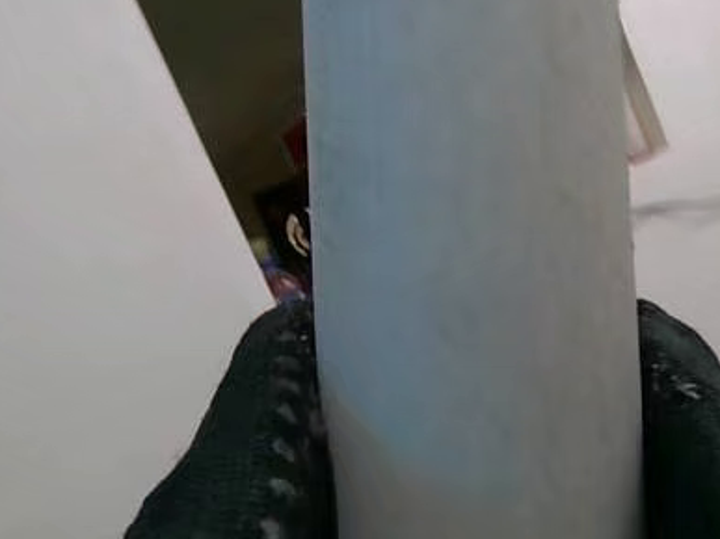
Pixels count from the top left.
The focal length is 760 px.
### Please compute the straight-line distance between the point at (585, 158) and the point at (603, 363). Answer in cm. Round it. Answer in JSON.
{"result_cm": 2}

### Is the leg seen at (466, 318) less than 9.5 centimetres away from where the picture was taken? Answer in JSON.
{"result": true}

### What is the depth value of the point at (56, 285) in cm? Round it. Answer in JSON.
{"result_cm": 82}

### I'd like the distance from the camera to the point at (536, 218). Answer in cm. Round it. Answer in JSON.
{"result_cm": 7}

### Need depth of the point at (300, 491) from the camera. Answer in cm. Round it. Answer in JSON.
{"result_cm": 6}

